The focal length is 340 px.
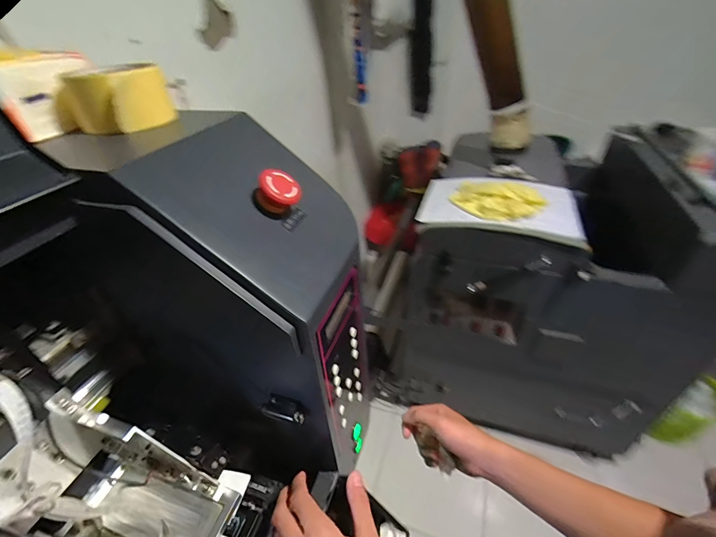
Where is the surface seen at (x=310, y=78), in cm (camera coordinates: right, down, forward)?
(-18.6, -74.6, 133.3)

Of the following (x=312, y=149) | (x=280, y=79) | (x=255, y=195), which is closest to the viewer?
(x=255, y=195)

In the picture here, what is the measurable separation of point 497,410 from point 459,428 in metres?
1.04

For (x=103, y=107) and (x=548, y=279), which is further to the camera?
(x=548, y=279)

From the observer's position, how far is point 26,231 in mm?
337

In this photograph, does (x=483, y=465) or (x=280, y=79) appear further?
(x=280, y=79)

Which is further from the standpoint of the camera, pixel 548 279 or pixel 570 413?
pixel 570 413

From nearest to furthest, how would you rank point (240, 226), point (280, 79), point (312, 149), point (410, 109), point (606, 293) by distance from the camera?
point (240, 226) < point (606, 293) < point (280, 79) < point (312, 149) < point (410, 109)

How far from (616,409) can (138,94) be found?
1.48 meters

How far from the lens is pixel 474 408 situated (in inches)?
54.33

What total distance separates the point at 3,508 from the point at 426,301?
1027 mm

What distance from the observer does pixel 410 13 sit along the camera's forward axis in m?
1.44

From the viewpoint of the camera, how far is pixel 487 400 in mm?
1338

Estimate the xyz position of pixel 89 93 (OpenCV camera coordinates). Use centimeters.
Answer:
(-23.5, -15.3, 29.7)

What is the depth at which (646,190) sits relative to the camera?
1167mm

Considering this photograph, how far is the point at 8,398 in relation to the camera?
0.25 m

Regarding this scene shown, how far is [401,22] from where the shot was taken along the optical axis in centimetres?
149.7

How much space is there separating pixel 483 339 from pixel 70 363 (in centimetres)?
109.0

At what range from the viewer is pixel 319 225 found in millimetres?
370

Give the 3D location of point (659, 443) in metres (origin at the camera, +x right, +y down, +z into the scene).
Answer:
(1.163, 0.675, 1.305)

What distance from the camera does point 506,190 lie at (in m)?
0.99

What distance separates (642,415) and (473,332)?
0.61m

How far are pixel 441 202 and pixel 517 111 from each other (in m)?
0.40
